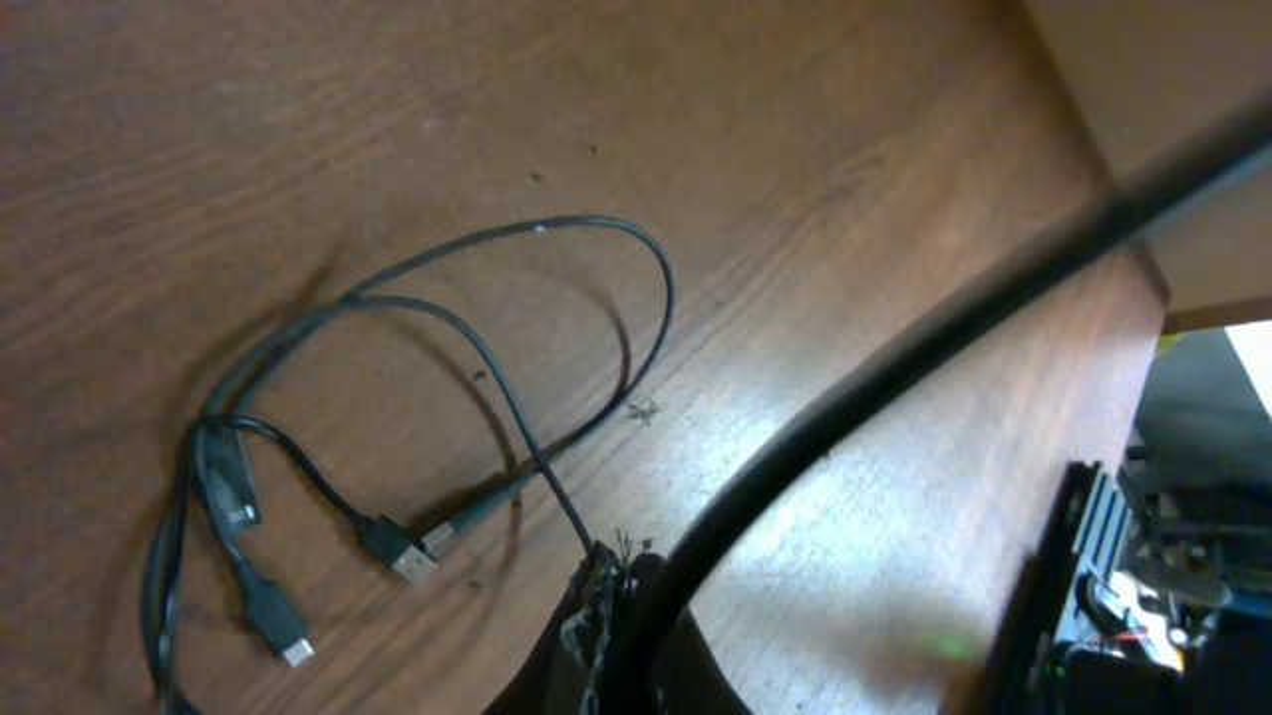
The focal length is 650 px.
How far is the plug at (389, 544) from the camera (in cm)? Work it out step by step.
True size: about 3.2 cm
Edge pixels: (368, 523), (424, 579)
Apparent size = sqrt((424 - 368)^2 + (579 - 523)^2) = 79 px
Distance = focal length * true size / apparent size = 650 * 3.2 / 79 = 26.3 cm
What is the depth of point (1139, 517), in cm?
248.3
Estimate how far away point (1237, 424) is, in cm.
224.5
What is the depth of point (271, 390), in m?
0.239
